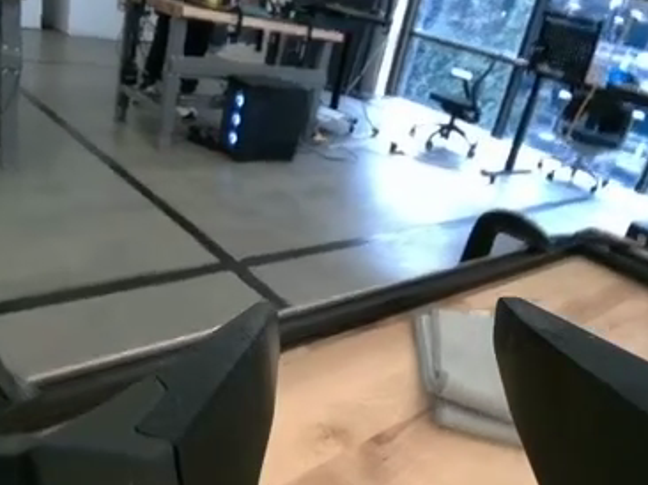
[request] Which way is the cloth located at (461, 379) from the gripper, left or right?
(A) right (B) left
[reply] A
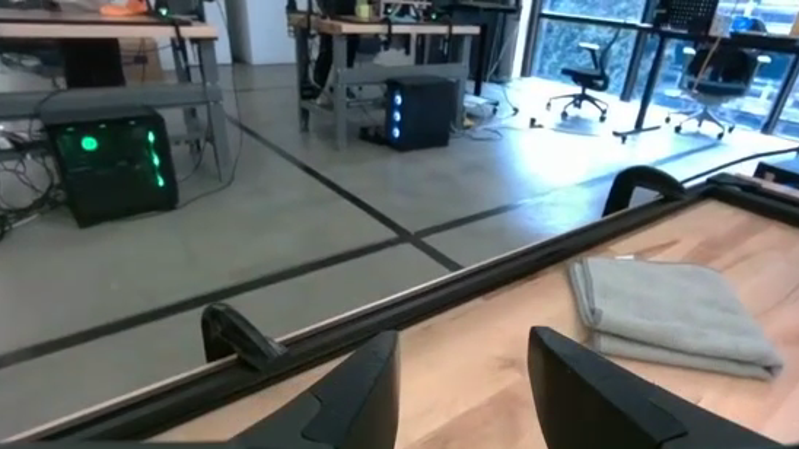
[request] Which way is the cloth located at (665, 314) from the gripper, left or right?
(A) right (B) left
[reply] A
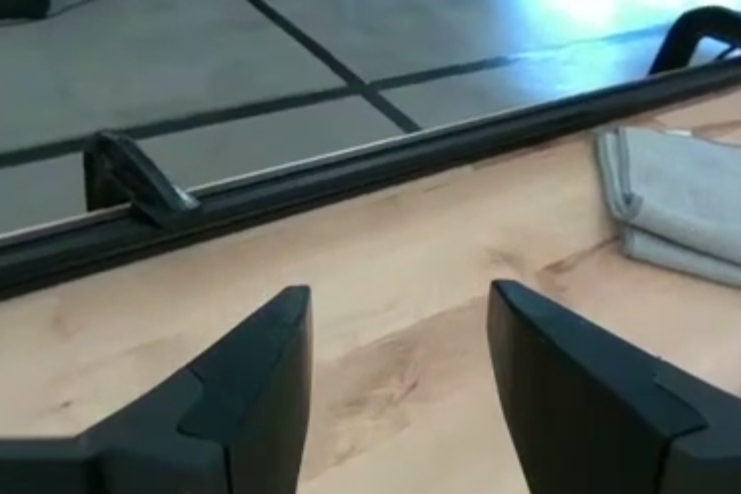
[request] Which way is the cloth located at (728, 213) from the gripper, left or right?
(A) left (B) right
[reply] B
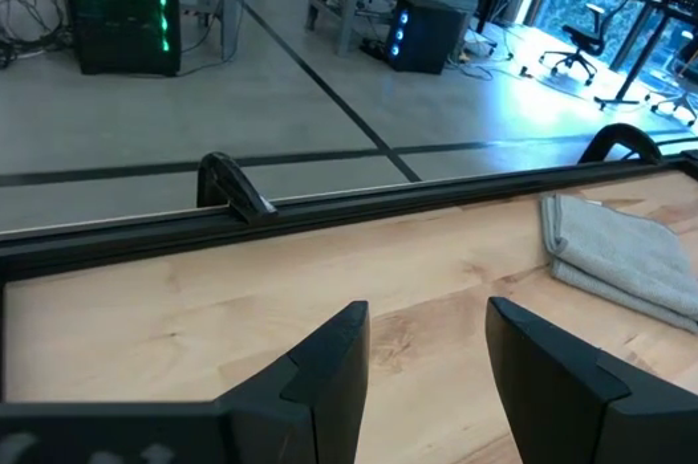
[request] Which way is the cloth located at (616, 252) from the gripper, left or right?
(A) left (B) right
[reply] B
